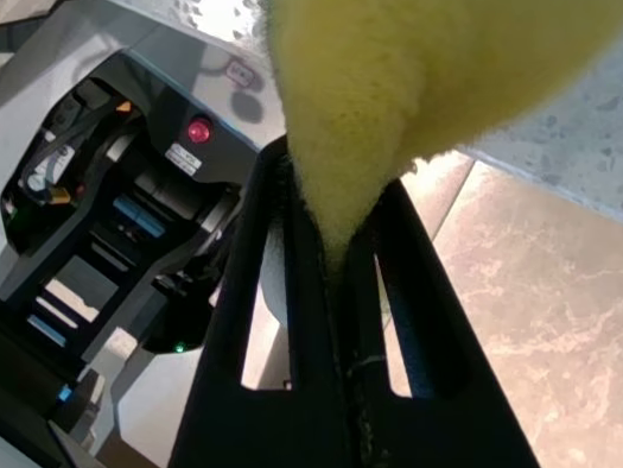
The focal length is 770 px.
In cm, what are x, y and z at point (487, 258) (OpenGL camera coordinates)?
(25.5, -3.4, -116.0)

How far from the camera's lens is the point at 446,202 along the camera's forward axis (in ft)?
3.721

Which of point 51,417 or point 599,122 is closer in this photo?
point 599,122

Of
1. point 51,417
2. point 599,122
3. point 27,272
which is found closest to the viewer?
point 599,122

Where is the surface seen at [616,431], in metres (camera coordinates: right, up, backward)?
(0.467, -0.304, -1.243)

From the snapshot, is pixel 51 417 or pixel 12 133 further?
pixel 12 133

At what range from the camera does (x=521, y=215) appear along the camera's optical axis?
1.122 metres

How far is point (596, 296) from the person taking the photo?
1152 mm

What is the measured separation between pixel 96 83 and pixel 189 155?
0.141 meters

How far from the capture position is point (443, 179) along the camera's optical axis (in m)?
1.121

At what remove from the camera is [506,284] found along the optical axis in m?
1.172

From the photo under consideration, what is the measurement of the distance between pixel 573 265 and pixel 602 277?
0.043 metres

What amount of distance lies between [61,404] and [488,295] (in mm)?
855

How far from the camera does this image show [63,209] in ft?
3.248

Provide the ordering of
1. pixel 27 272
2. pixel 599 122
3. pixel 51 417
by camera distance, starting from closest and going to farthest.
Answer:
pixel 599 122
pixel 51 417
pixel 27 272

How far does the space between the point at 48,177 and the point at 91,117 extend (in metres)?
0.108

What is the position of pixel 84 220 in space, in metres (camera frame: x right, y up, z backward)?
(-0.278, 0.017, -0.919)

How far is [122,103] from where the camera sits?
91.9 cm

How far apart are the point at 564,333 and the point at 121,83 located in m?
0.742

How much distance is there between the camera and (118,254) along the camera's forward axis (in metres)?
0.928

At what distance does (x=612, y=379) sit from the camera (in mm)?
1204

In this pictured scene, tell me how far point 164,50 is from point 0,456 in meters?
0.617

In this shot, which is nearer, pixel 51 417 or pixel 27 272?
pixel 51 417
